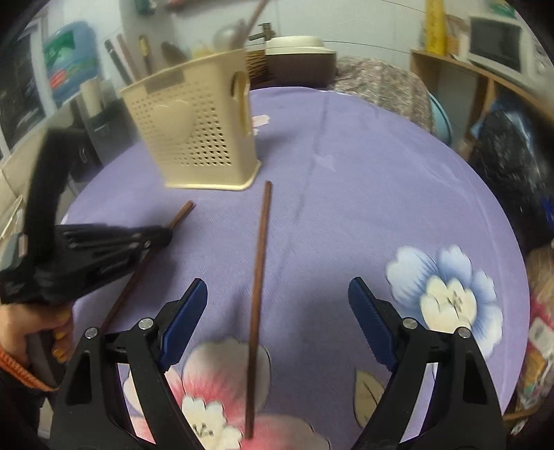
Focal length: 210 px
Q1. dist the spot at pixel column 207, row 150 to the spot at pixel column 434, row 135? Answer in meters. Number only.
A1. 0.825

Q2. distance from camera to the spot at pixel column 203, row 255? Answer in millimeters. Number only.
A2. 187

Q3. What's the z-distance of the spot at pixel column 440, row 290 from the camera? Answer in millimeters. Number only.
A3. 135

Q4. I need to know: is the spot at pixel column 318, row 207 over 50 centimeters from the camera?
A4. no

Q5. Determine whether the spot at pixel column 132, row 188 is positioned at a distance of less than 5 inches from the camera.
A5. no

